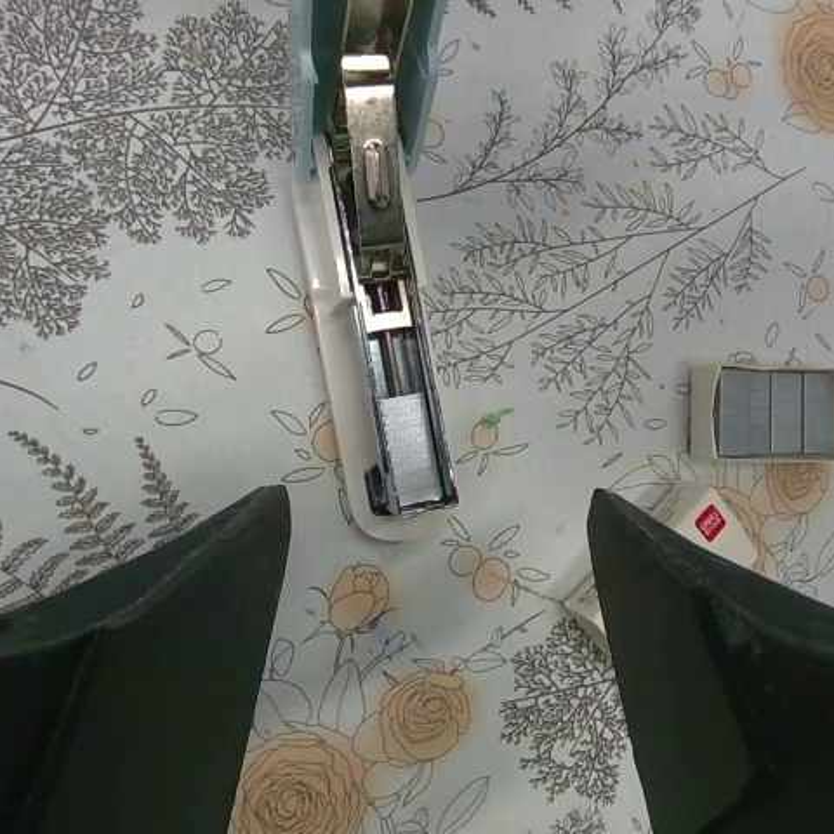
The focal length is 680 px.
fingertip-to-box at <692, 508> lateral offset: Right 0.073 m.
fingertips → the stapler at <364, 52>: 0.094 m.
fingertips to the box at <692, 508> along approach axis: 0.026 m.
